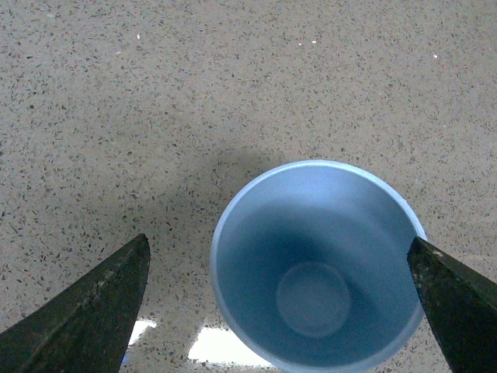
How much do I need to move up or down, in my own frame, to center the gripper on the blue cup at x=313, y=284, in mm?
down 75 millimetres

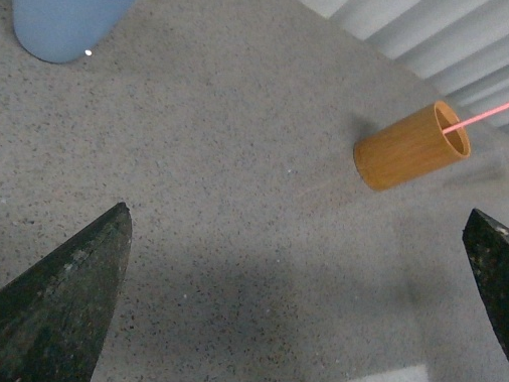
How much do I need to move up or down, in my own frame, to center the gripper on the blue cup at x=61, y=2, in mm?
up 19 millimetres

